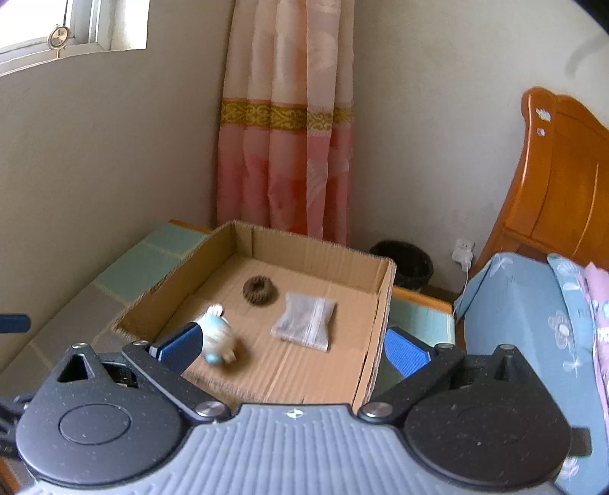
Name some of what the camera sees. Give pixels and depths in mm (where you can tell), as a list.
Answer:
- cardboard box [376, 316]
- pink curtain [286, 122]: 616 mm
- small clear packet [305, 321]
- brown hair tie [259, 290]

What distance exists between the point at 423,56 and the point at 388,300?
2.972ft

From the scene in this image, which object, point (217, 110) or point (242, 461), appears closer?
point (242, 461)

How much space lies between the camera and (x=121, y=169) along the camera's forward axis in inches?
16.45

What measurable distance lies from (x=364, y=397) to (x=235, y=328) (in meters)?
0.183

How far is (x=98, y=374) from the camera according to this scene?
6.2cm

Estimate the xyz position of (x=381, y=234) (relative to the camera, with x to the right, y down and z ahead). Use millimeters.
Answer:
(352, -113, 1135)

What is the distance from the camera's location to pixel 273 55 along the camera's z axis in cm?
53.6

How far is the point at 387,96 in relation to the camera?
2.727 feet

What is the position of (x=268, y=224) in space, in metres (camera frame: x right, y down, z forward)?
(-0.076, -0.103, 0.767)

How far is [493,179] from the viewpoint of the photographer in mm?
842

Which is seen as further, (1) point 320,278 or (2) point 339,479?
(1) point 320,278

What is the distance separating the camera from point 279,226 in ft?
2.490

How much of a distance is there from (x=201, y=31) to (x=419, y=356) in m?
0.700

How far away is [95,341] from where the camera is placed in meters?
0.302

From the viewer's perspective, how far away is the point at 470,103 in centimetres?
73.5

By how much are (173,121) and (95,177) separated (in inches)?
8.86

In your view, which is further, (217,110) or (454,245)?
(454,245)
